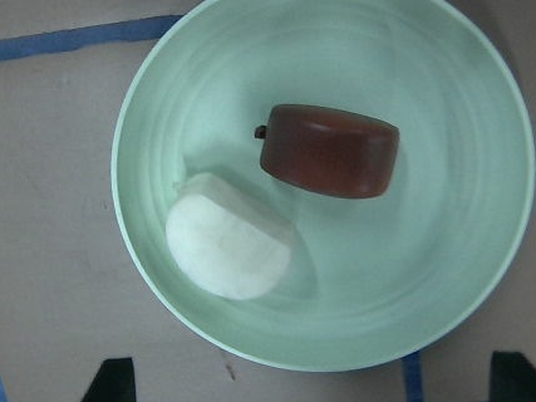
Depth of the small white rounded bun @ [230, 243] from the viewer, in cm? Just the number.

26.8

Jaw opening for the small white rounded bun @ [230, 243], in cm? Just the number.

6.2

